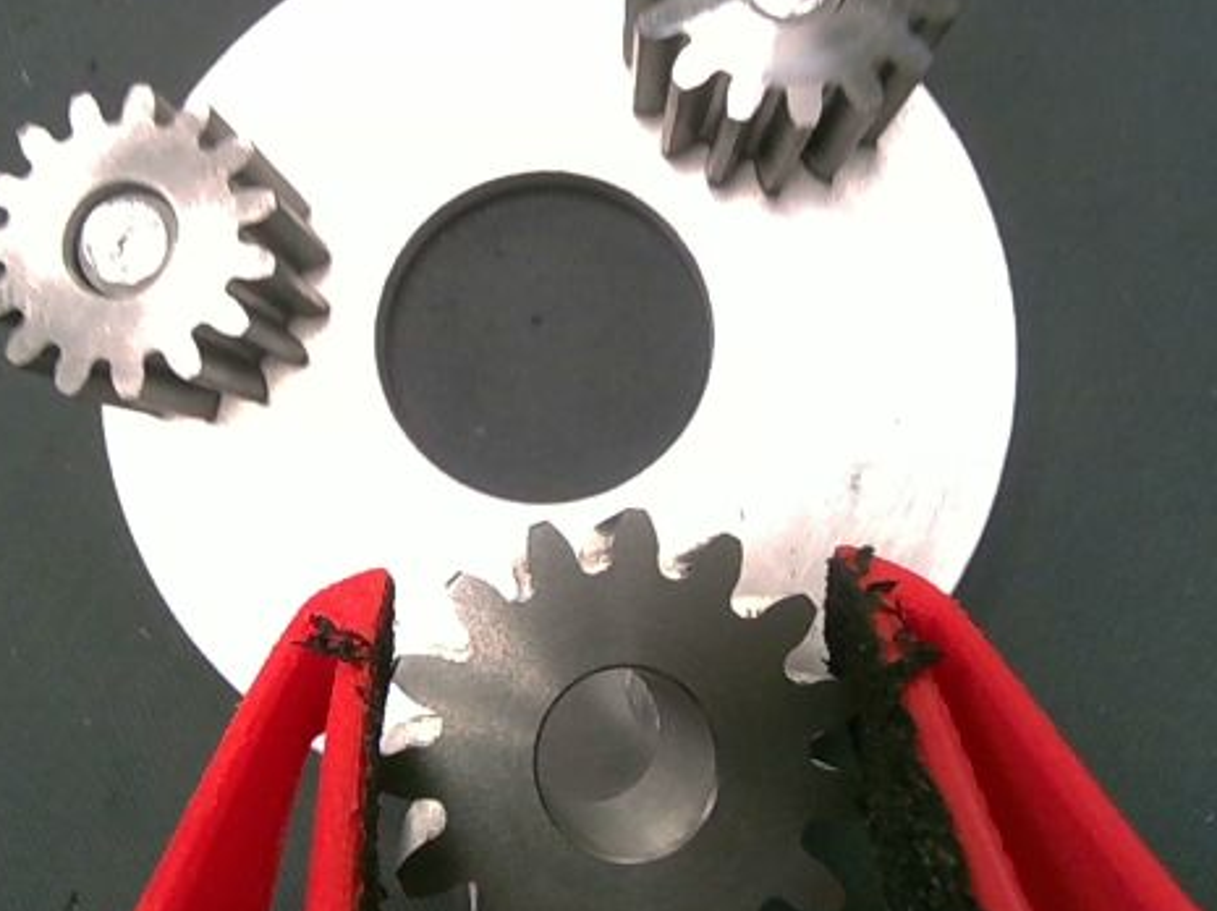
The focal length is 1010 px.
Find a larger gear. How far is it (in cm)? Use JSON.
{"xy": [642, 873], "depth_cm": 8.3}
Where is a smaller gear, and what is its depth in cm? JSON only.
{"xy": [158, 250], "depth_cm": 12.9}
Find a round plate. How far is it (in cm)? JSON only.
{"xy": [448, 61], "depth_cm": 15.8}
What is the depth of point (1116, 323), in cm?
15.2
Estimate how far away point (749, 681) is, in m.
0.088
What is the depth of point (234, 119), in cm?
15.7
